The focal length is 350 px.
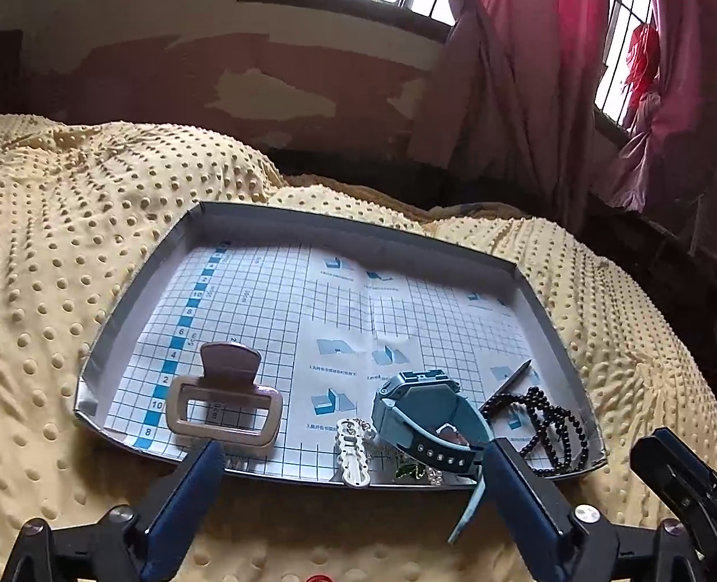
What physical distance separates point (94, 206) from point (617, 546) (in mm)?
407

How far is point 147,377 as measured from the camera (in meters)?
0.193

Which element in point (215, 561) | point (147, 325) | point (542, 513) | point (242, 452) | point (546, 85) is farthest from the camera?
point (546, 85)

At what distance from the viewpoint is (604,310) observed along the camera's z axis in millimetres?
403

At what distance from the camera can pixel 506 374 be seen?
27.5 cm

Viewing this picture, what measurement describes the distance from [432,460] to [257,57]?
112.0cm

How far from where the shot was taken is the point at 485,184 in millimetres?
1083

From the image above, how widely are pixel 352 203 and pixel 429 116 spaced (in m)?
0.672

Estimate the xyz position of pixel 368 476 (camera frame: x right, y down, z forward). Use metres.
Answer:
(0.005, 0.090, 0.155)

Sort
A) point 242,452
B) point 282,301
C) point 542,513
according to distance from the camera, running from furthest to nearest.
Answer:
point 282,301 → point 242,452 → point 542,513

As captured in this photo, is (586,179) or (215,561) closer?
(215,561)

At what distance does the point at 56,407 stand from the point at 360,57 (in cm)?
109.8

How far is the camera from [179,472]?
0.262ft

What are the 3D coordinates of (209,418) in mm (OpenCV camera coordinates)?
(-78, 64, 163)

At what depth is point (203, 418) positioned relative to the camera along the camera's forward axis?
163mm

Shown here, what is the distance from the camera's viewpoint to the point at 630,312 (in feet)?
1.516

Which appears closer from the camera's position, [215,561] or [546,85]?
[215,561]

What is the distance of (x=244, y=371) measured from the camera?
0.574ft

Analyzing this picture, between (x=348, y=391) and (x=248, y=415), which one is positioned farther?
(x=348, y=391)

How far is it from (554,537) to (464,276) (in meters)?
0.325

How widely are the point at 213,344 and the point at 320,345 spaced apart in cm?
9.2

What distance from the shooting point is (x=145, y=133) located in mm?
418

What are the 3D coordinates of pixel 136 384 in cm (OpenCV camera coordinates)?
(-14.2, 5.4, 18.6)
